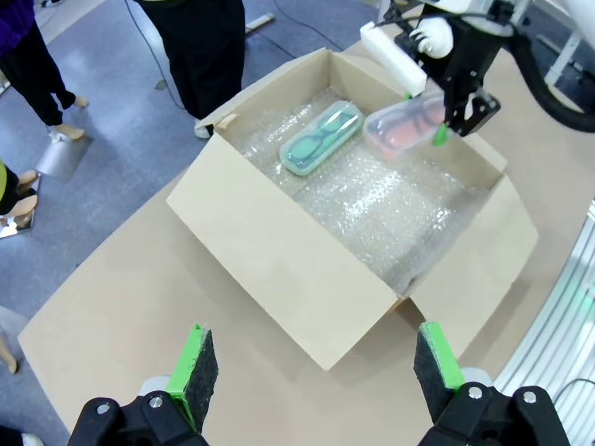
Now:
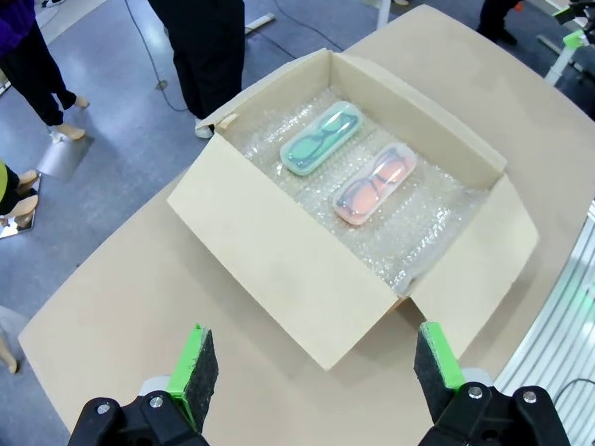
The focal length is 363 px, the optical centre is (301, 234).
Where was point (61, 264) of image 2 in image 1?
[60, 264]
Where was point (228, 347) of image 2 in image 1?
[227, 347]
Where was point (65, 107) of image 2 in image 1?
[64, 107]
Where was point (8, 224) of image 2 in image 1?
[7, 224]
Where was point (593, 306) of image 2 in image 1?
[593, 306]
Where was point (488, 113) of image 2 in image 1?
hidden
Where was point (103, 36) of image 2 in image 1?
[102, 36]
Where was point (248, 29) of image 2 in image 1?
[248, 29]
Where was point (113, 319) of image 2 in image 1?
[112, 319]
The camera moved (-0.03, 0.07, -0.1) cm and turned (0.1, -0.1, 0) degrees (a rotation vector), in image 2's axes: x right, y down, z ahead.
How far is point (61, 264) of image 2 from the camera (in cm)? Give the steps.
Match in image 1: (60, 264)
Lens distortion: too large to triangulate
Depth ≈ 148.9 cm
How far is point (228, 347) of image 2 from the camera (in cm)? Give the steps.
Match in image 1: (227, 347)
Lens distortion: small
Corrected for the turn = (227, 347) rotated by (-0.1, 0.1, 0) degrees = (228, 348)
Disparity in y = 348 − 347 = 1 px, too small to triangulate
Depth ≈ 49.8 cm
